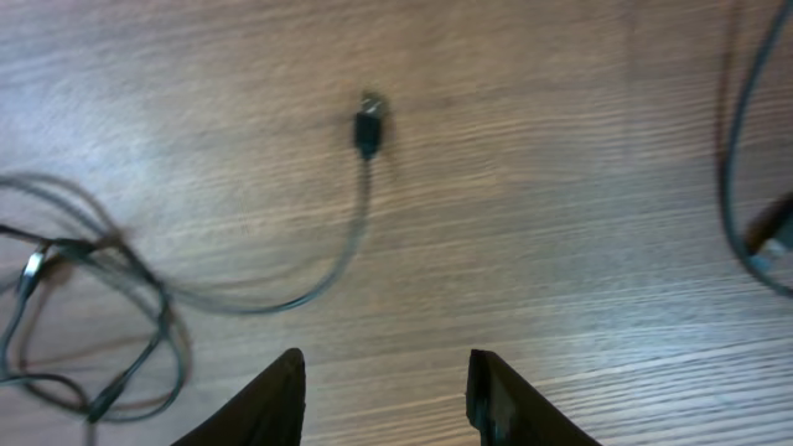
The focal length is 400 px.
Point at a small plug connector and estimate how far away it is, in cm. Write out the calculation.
Pixel: (367, 135)
Edges: (364, 157), (374, 93)
Size in pixels = √((374 - 364)² + (157 - 93)²) = 65 px
Real size ≈ 3.3 cm
Distance from the camera = focal length · real size / size in pixels = 400 · 3.3 / 65 = 20.3 cm
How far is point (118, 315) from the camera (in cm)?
22.9
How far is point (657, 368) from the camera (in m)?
0.242
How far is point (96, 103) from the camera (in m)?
0.207
